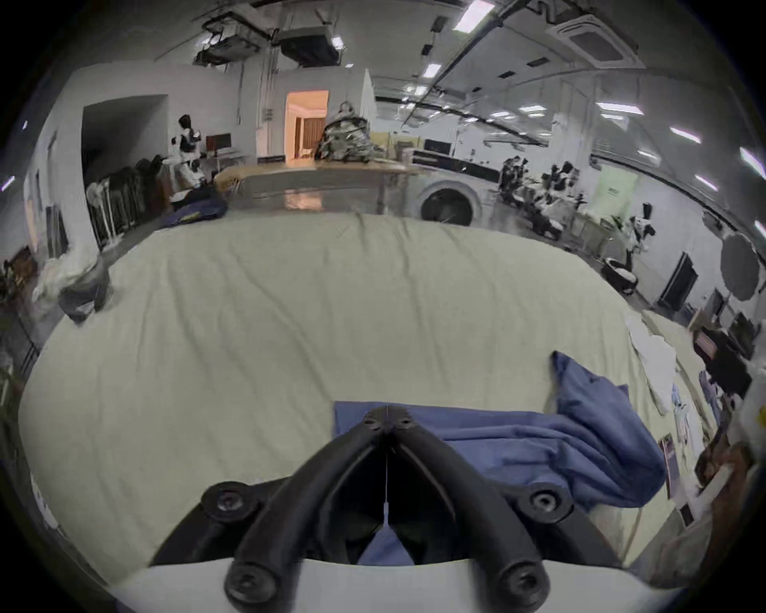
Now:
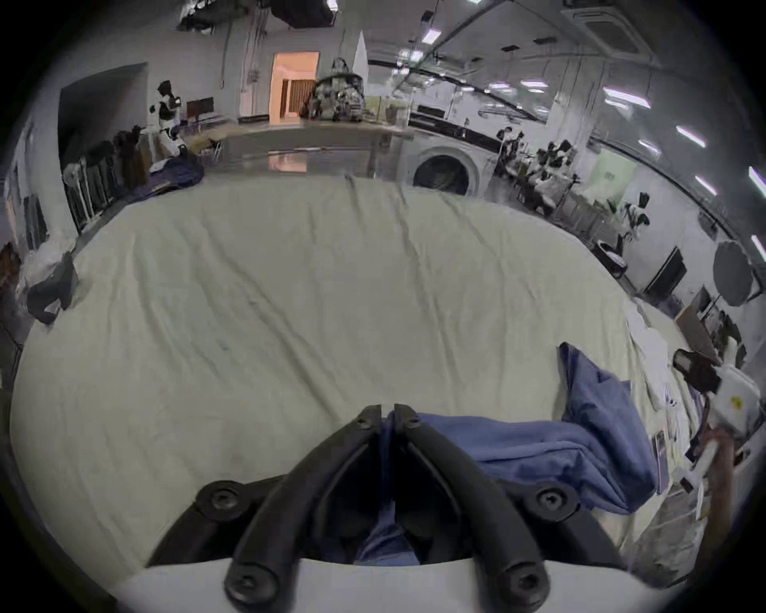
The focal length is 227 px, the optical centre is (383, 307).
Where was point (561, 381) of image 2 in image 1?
[552, 387]
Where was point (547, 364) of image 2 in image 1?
[538, 372]
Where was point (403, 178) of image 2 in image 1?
[410, 212]
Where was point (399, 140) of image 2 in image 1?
[405, 177]
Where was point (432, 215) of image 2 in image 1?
[433, 245]
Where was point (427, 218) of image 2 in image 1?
[427, 248]
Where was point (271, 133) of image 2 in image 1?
[287, 174]
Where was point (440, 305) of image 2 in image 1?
[434, 320]
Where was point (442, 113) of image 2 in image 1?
[448, 145]
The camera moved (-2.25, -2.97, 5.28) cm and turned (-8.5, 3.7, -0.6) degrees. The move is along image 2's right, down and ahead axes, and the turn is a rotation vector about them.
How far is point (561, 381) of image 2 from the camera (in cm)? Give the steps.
Same point in image 1: (552, 387)
Lens distortion: too large to triangulate
Depth ≈ 28.1 cm
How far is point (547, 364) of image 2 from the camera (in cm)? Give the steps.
Same point in image 1: (538, 372)
Lens distortion: too large to triangulate
Depth ≈ 29.8 cm
